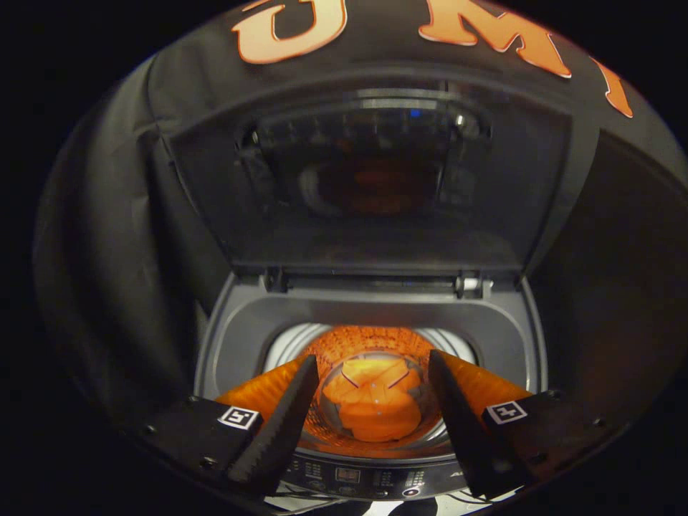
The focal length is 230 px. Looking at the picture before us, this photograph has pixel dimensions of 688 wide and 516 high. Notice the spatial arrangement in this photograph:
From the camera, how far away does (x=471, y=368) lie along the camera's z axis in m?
0.103

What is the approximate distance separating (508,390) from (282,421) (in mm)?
105

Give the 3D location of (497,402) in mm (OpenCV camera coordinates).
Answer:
(64, 74, 64)

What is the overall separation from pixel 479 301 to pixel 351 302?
13.5 centimetres

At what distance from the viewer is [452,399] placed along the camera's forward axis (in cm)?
8.2

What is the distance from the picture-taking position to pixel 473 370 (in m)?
0.100

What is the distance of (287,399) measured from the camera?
0.089 metres

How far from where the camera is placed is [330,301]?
248 mm

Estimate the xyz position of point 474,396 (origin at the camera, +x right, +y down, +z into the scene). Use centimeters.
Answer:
(5.8, 7.5, 7.5)

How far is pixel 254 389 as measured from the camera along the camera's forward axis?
94 millimetres

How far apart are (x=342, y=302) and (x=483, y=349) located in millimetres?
187

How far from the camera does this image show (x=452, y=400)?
0.081m

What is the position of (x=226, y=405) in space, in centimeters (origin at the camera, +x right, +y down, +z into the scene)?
(-5.5, 7.3, 6.9)

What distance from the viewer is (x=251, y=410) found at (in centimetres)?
7.4

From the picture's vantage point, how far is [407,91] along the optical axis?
116 millimetres

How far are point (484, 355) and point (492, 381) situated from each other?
17.9 centimetres
